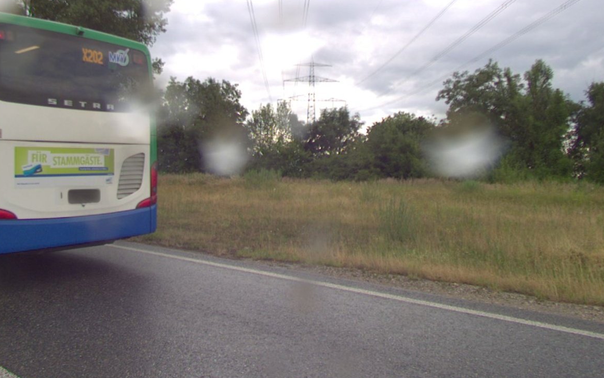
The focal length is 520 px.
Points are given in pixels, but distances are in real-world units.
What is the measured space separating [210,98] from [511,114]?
39803 mm

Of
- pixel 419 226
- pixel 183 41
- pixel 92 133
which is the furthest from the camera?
pixel 419 226

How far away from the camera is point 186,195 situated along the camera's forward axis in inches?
242

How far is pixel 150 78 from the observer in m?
5.53

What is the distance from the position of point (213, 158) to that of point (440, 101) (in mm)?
37816

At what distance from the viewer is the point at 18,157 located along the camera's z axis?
460 cm

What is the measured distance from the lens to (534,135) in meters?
40.1

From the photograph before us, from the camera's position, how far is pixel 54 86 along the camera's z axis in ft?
15.4

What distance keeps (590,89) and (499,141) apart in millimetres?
7999

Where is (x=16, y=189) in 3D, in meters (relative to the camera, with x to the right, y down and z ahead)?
(-2.64, 0.00, 4.65)

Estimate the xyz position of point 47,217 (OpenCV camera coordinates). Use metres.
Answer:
(-2.36, 0.25, 4.67)

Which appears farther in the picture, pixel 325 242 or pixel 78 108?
pixel 325 242

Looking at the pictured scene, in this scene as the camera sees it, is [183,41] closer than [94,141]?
No

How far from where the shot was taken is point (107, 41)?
666 centimetres

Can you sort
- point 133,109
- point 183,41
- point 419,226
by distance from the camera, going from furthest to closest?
1. point 419,226
2. point 183,41
3. point 133,109

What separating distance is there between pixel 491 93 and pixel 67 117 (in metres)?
40.3

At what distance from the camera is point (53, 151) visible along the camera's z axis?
470cm

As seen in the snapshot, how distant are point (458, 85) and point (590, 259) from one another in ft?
123

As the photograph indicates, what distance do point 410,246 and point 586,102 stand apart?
3840 cm

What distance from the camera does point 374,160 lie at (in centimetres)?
3756

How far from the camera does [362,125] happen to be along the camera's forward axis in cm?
5628

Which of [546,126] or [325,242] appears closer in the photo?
[325,242]

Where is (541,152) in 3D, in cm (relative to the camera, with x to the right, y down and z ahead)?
(1793, -274, 4006)
